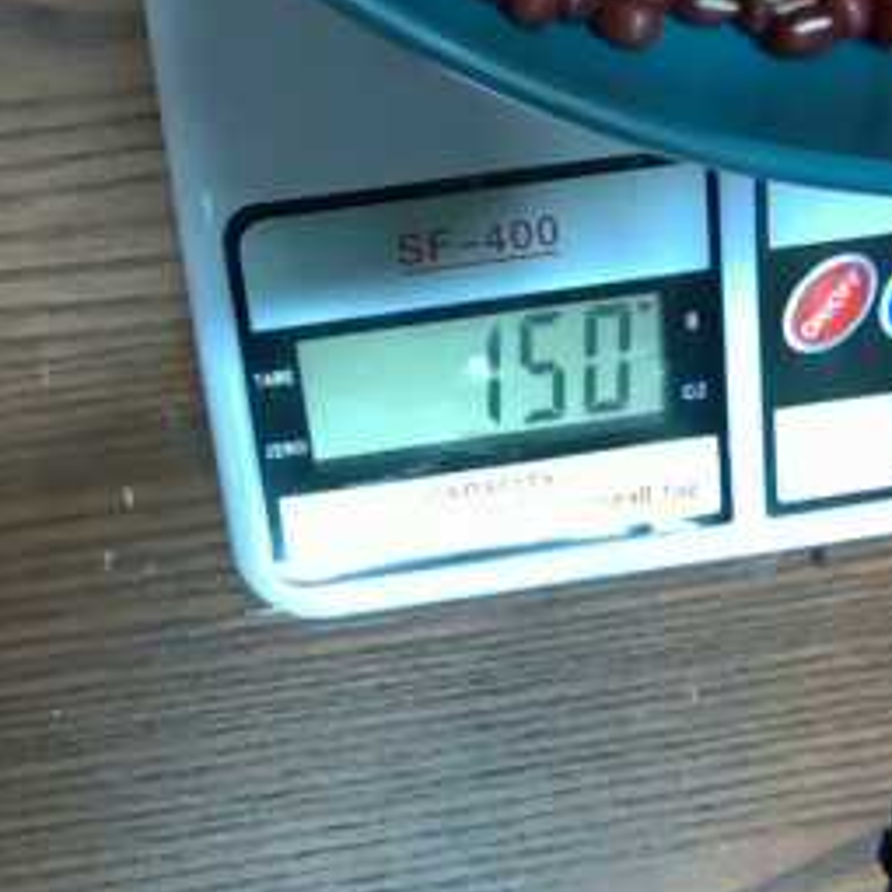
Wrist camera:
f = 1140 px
Is the display narrow enough for the robot's fingers, which open to 42 mm? Write 1 for yes and 0 for no.
1
Camera stays still; the scale at (589, 358) moves. Right or left to be horizontally centred?
Left
Considering the location of the display at (480, 376), what displacement along the camera's left/right, up/down and forward/back would the scale at (589, 358) need to reach it?
16 mm left, then 3 mm down, then 1 mm back
